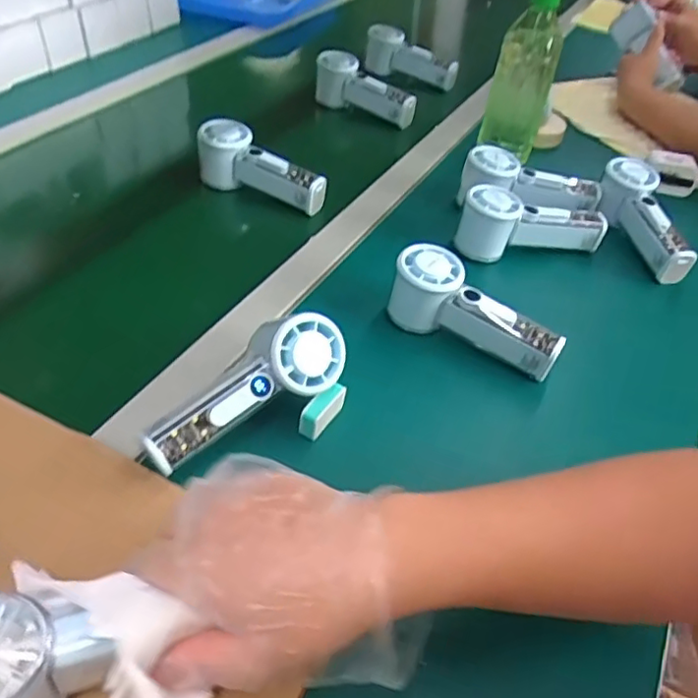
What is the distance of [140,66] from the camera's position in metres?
1.062

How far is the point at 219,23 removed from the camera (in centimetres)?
114.0

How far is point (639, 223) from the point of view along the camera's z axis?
0.660 m

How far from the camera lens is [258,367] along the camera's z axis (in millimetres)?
433

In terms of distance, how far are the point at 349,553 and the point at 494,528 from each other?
0.239 ft

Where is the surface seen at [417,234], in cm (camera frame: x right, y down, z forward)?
(6.9, -11.6, 62.9)

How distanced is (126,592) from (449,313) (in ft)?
1.082

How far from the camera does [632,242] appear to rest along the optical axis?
2.258 feet

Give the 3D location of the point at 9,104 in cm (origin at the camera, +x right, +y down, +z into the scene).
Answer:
(-47.0, -33.8, 86.2)

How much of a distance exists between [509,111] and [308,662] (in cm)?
70.9

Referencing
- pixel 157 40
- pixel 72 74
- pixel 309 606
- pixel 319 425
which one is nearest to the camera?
pixel 309 606

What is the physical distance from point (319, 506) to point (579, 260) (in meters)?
0.466

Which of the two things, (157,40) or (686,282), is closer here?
(686,282)

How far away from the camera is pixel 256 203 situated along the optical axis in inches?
27.42

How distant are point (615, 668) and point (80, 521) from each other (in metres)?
0.325

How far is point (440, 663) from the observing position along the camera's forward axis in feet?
1.198

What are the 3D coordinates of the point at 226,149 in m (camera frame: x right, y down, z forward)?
(-0.131, -0.214, 0.668)

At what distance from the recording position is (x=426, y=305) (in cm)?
52.0

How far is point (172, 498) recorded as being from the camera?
40.0 cm

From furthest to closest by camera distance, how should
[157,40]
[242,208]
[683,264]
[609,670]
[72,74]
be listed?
1. [157,40]
2. [72,74]
3. [242,208]
4. [683,264]
5. [609,670]

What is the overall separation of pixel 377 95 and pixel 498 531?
69.1 cm

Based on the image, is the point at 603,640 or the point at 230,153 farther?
the point at 230,153

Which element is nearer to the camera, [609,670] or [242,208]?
[609,670]
